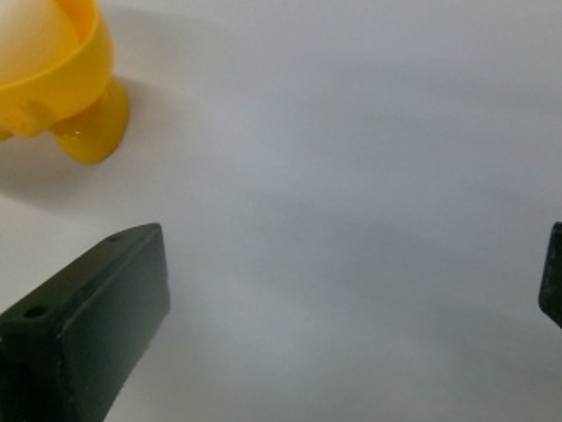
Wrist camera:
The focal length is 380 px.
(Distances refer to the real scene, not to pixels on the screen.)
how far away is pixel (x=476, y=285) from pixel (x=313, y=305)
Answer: 5.9 centimetres
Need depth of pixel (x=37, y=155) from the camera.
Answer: 19.8 centimetres
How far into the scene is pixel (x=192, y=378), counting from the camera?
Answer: 14.0 centimetres
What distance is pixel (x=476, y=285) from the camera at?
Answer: 13.0 centimetres
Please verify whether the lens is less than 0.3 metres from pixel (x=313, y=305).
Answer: Yes
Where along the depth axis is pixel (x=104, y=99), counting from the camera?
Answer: 17.6 centimetres
